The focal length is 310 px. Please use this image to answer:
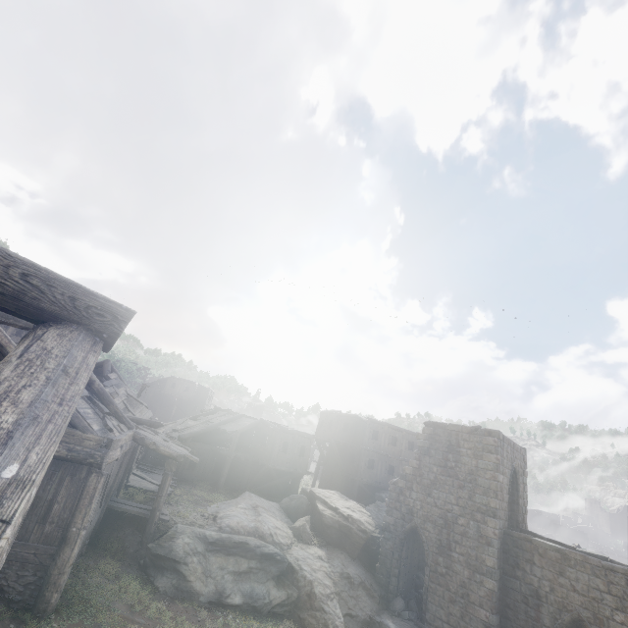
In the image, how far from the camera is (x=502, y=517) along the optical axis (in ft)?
52.5

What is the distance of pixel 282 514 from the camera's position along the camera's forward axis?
65.2ft

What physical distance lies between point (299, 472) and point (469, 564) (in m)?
14.8

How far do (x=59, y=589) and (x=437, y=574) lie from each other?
1617 centimetres

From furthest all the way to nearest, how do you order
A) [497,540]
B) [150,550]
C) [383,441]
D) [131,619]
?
[383,441]
[497,540]
[150,550]
[131,619]

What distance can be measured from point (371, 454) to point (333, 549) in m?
14.0

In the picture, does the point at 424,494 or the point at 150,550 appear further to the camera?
the point at 424,494

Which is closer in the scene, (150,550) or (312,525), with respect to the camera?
(150,550)

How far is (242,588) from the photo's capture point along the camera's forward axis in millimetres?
12820

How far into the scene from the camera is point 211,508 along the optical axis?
60.7 feet

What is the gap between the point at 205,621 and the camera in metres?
10.7

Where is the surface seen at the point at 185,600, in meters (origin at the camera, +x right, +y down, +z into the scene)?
(-4.70, 10.50, 11.52)

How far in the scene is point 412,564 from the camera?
17.9m

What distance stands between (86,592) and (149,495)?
8929 mm

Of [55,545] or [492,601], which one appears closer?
[55,545]

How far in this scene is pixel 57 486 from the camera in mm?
9031

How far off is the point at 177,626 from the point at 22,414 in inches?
505

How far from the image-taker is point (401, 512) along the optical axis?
1830cm

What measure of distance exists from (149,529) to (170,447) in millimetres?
3233

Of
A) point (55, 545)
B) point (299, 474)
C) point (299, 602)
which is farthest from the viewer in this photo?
point (299, 474)

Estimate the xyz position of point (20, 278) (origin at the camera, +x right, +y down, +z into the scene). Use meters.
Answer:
(-2.17, -0.26, 2.31)

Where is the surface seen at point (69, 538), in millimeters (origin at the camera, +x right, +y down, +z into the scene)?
(-6798, 6226, 8719)

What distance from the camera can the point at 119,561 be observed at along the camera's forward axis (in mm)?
12195
